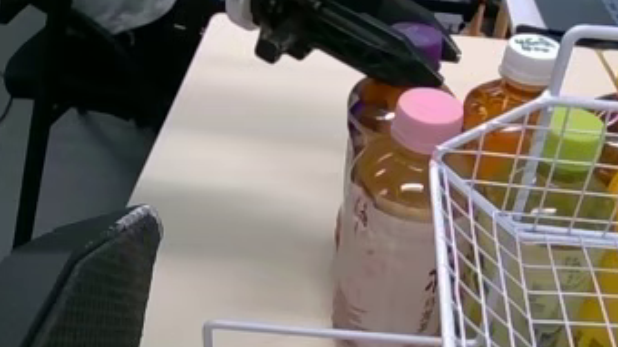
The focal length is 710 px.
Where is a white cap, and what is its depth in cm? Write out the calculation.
Location: (531, 53)
Edge pixels: (522, 84), (535, 35)
Size in the image = √((535 − 522)² + (84 − 35)²) = 51 px
True size ≈ 2.7 cm
Depth = focal length × true size ÷ size in the image = 710 × 2.7 ÷ 51 = 37.6 cm
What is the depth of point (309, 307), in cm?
39.4
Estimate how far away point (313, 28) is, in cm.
35.5
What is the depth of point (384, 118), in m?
0.362
